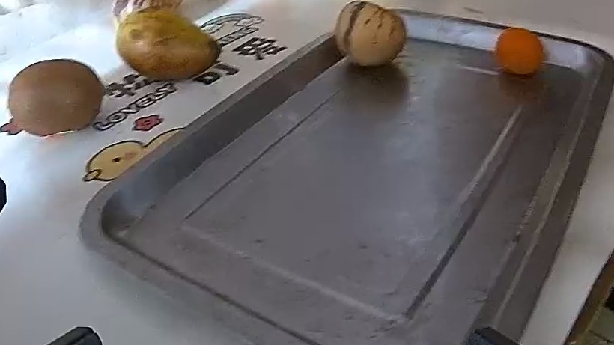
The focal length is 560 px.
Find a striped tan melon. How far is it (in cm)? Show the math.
Position in the image: (370, 31)
Edges: (335, 24), (403, 47)
Size in the image = sqrt((403 - 335)^2 + (47 - 24)^2) = 72 px
Actual size ≈ 4.6 cm
Distance = focal length * actual size / size in the image = 560 * 4.6 / 72 = 35.8 cm
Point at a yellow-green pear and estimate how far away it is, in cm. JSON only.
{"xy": [165, 43], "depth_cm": 35.2}
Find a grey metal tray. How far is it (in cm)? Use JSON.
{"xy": [352, 221], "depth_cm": 25.0}
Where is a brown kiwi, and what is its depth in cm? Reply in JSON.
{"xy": [54, 96], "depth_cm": 31.2}
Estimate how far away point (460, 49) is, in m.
0.369
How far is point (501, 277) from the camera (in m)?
0.210
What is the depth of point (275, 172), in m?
0.285
